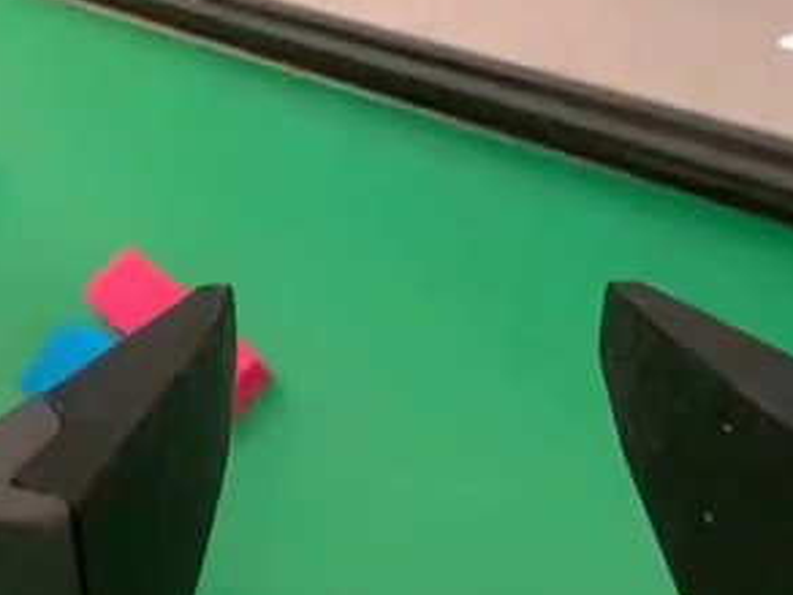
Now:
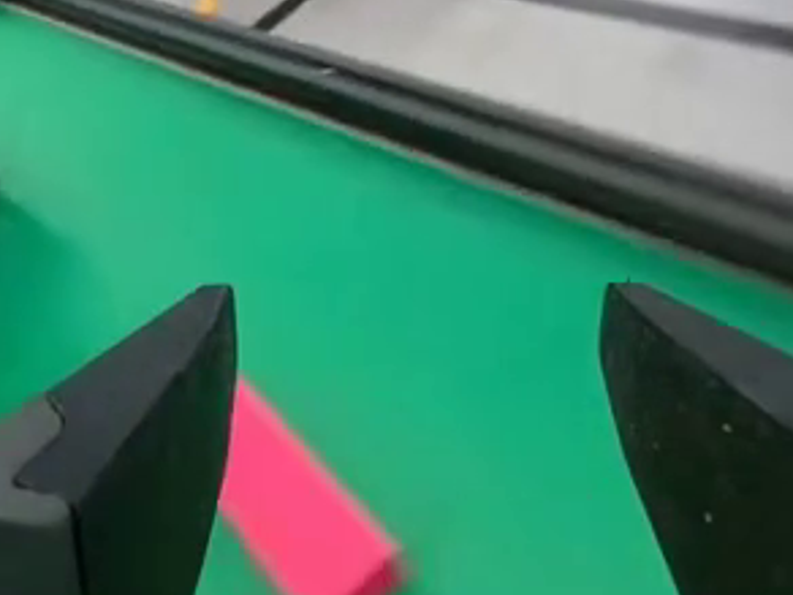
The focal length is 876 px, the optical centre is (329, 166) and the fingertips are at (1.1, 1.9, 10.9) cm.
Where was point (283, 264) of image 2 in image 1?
[185, 178]
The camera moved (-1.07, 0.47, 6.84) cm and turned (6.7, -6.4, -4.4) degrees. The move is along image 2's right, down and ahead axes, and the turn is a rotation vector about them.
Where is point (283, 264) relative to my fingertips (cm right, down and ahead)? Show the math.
Match in image 1: (185, 178)
Lens distortion: small
Without the rotation = (185, 178) rotated by (-6.7, 6.4, 4.4) degrees = (279, 273)
Shift in y = 273 - 264 = 9 px, too small to triangulate
Estimated depth ≈ 31.2 cm
Right of the camera = (x - centre x) * depth / focal length = (283 - 329) * 31.2 / 876 = -1.6 cm
Down from the camera = (y - centre y) * depth / focal length = (264 - 166) * 31.2 / 876 = 3.5 cm
From the fingertips = (right, down, depth) - fingertips = (-1.6, 3.5, 31.2) - (1.1, 1.9, 10.9) = (-2.7, 1.6, 20.3) cm
Between the fingers? no
